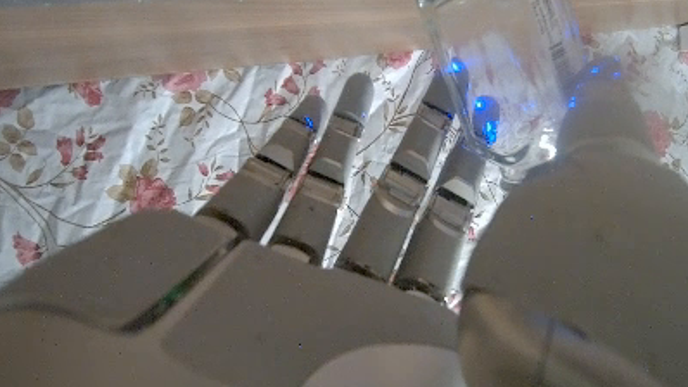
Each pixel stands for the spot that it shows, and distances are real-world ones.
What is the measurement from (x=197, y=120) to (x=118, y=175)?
0.378 feet

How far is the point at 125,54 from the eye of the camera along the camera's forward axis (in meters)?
0.40

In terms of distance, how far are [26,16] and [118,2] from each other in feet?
0.20

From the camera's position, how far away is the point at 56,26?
1.013 feet

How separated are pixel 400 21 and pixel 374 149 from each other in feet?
0.66

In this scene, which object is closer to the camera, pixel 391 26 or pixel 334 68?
pixel 391 26

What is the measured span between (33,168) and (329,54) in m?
0.38

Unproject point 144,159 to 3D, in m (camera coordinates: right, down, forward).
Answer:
(-0.250, -0.041, 0.530)

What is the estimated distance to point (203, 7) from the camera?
0.981 ft

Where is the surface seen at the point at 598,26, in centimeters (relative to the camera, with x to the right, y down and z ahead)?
(39.7, -24.0, 54.8)

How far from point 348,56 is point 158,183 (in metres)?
0.29

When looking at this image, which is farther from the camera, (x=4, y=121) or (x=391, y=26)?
(x=4, y=121)

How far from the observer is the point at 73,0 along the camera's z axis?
0.26 meters

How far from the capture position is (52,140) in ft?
1.70

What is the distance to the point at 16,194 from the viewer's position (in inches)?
20.46

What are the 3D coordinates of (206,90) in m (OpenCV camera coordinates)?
(-0.174, -0.125, 0.527)

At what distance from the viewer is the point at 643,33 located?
62.0 centimetres

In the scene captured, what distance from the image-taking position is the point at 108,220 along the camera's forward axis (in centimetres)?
53.3

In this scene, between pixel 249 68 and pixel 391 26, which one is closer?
pixel 391 26

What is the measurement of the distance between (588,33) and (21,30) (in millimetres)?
712

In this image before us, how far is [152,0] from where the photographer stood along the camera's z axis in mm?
277
